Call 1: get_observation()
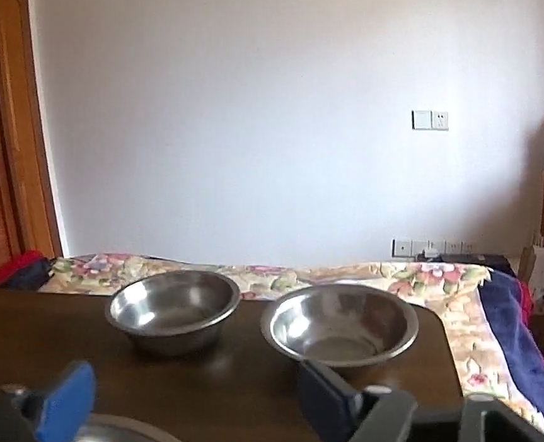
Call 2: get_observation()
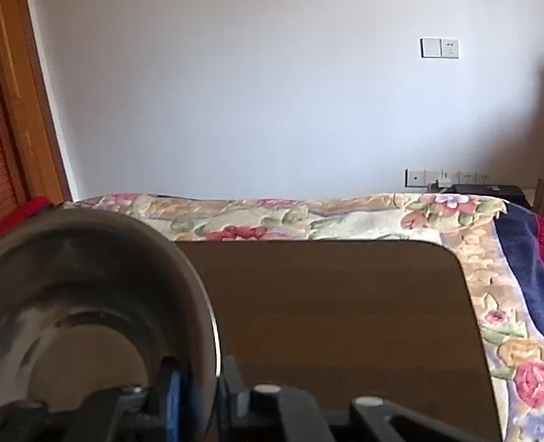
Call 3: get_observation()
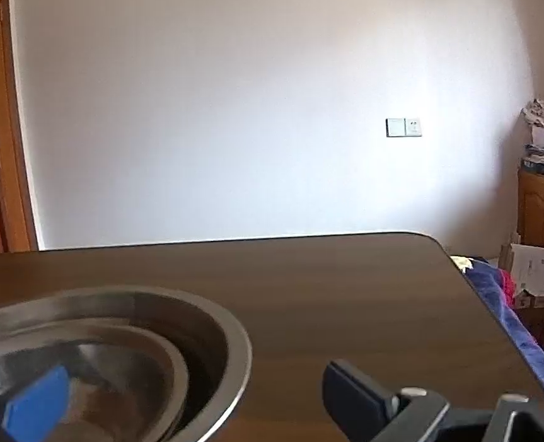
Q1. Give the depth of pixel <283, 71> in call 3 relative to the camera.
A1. ~2.09 m

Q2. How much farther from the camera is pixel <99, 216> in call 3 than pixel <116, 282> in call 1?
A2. 0.92 m

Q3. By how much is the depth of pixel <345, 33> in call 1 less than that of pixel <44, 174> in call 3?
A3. 0.37 m

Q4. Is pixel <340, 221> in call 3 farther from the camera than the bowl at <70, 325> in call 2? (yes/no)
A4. Yes

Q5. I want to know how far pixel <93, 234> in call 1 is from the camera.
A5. ~2.44 m

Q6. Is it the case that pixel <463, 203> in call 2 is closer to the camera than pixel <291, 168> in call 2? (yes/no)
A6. Yes

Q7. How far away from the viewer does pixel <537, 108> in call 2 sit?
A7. ~1.85 m

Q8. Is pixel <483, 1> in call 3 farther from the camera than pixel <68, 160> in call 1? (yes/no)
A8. No

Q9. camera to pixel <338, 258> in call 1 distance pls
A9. ~2.25 m

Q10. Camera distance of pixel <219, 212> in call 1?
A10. ~2.29 m

